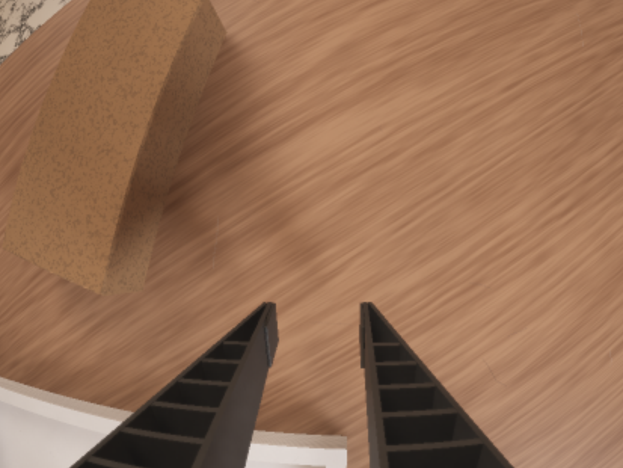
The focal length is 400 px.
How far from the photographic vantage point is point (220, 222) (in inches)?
6.26

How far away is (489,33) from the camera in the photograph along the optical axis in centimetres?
15.4

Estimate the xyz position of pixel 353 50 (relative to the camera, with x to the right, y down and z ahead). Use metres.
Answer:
(0.017, -0.079, 0.159)

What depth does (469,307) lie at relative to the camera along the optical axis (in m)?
0.147

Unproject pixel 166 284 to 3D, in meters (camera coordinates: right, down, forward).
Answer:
(-0.061, 0.021, 0.160)

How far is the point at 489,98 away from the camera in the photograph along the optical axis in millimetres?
152

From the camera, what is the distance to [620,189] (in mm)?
144

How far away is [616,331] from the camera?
13.9 cm

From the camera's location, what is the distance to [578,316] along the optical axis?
142 millimetres

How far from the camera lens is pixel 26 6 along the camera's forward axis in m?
1.130

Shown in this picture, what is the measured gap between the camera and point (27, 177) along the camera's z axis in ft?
0.446
